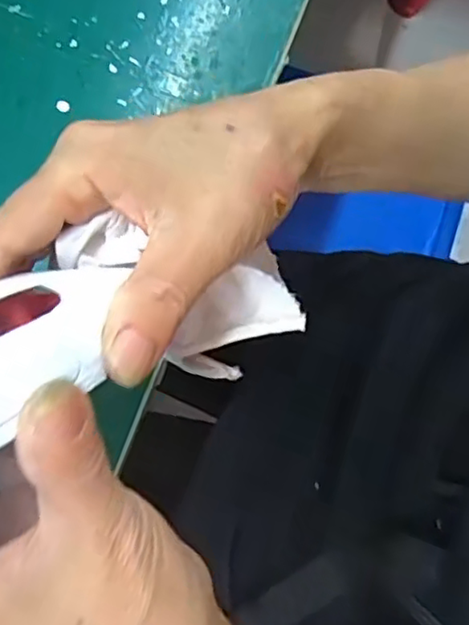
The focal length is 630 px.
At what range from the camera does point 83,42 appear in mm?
313

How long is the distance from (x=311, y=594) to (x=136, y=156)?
30.2 cm

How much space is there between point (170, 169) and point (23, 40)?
183 mm

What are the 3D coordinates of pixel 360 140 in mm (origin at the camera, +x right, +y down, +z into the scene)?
(46, -64, 234)

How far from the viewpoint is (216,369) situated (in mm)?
250

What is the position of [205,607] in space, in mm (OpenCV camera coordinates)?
(-8, 79, 177)

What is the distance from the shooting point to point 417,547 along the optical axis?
0.304 m

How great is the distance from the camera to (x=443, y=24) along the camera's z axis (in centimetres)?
121.5

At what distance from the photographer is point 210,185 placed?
0.183 meters

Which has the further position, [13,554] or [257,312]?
[257,312]

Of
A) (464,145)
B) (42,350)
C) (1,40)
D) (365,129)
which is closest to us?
(42,350)

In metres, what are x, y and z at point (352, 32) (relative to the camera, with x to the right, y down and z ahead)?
(0.209, -0.501, 1.115)

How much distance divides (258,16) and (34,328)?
0.804 feet

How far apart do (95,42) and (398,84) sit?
0.530ft

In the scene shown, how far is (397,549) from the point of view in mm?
312

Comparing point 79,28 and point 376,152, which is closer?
point 376,152

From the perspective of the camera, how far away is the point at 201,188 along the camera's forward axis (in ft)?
0.600

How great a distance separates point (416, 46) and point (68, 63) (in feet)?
3.573

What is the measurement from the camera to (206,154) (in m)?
0.185

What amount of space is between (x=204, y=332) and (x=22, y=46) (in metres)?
0.190

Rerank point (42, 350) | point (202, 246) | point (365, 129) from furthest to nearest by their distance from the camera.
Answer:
1. point (365, 129)
2. point (202, 246)
3. point (42, 350)

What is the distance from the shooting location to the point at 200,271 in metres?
0.174
